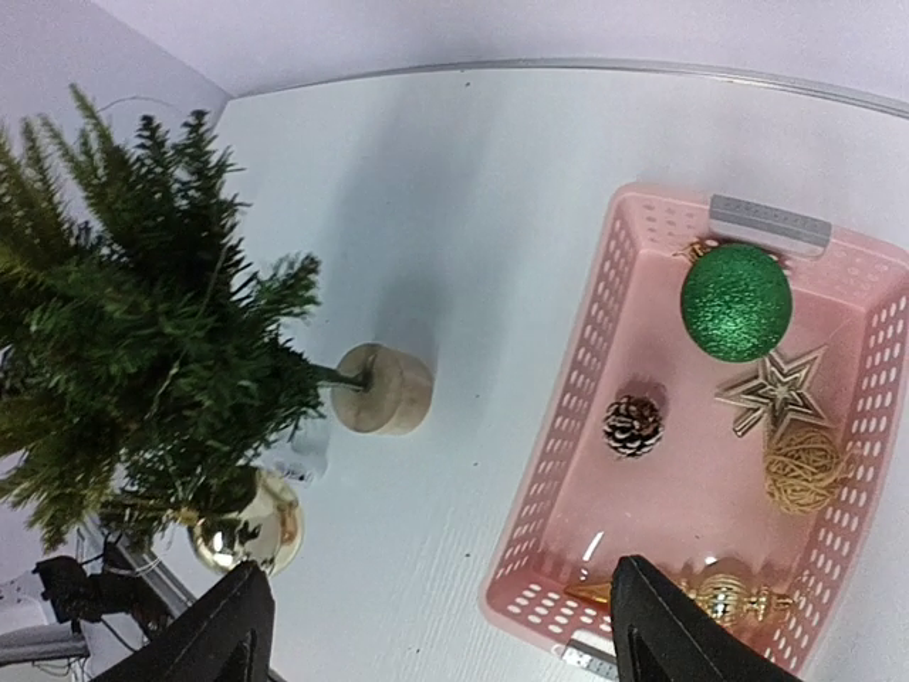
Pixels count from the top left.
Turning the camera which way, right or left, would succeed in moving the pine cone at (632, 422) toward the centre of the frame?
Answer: right
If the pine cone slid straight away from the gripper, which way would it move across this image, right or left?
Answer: right
